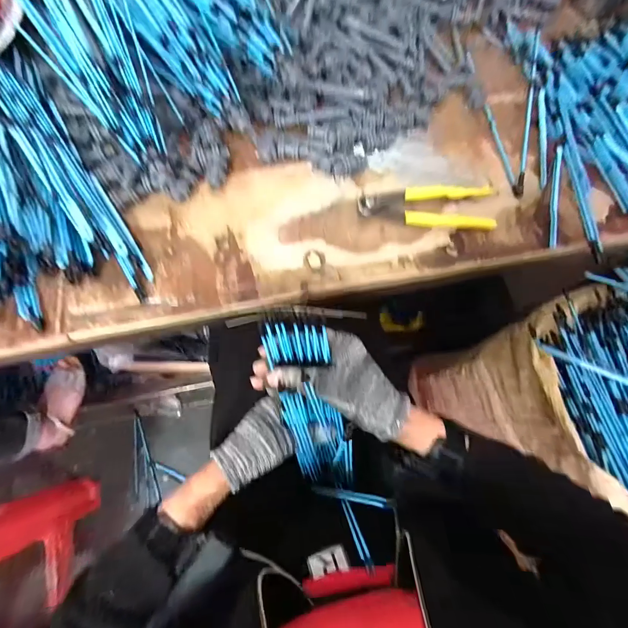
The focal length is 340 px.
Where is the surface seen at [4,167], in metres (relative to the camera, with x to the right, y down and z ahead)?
(-0.323, -0.153, 0.351)

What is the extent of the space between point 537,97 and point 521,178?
129 mm

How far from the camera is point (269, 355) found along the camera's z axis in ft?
1.02

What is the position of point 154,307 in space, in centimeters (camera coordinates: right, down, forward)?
(-17.7, -0.7, 37.3)

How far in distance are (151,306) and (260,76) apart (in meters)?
0.32

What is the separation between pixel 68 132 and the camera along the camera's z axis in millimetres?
397

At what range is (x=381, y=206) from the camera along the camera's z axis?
16.10 inches

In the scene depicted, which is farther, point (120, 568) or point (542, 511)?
point (542, 511)

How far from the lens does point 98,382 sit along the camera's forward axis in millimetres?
1115

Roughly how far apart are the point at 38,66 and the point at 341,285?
46.5 cm

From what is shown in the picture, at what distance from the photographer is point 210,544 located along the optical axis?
315mm

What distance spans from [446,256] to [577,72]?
13.22 inches

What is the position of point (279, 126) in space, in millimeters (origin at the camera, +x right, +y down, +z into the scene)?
(-45, -244, 438)

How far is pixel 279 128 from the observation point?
0.44 meters

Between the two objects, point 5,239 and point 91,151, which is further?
point 91,151

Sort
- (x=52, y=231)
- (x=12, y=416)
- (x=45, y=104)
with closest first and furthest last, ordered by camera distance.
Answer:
(x=52, y=231), (x=45, y=104), (x=12, y=416)

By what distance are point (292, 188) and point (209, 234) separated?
0.394 ft

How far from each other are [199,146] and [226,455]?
0.37 metres

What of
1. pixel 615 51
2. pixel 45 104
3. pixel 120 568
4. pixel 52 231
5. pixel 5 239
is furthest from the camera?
pixel 615 51

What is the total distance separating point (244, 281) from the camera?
0.38 m

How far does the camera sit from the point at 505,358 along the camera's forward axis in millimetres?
533

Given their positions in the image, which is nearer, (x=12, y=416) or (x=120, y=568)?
(x=120, y=568)

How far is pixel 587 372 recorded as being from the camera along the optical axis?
1.407ft
